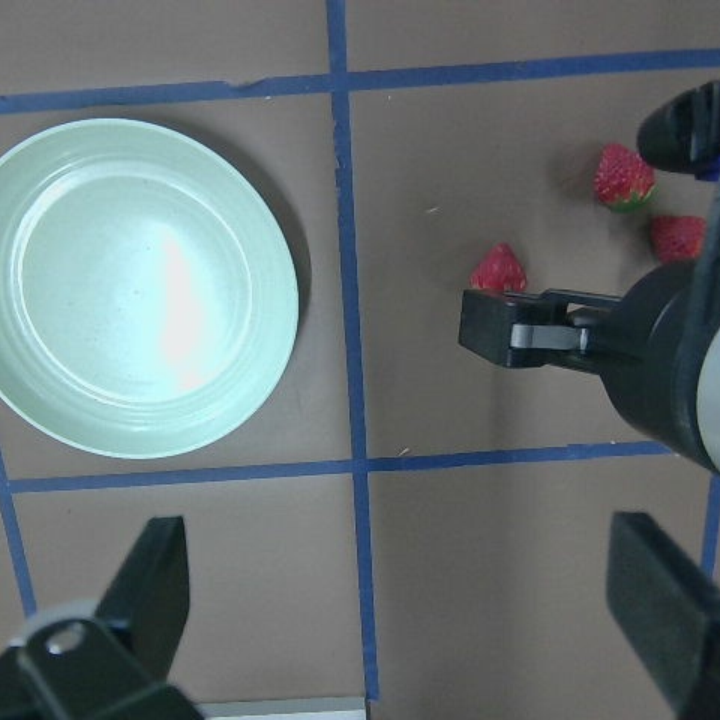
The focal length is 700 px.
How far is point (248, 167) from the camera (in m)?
0.403
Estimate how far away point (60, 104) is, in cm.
39.1
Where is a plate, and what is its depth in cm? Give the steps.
Location: (125, 287)
Endpoints: (7, 405), (239, 174)
Span in the image = √((239 - 7)² + (405 - 174)²) = 327 px
True span ≈ 19.9 cm
Depth = focal length × true span / span in the image = 700 × 19.9 / 327 = 42.6 cm
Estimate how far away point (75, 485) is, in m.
0.468
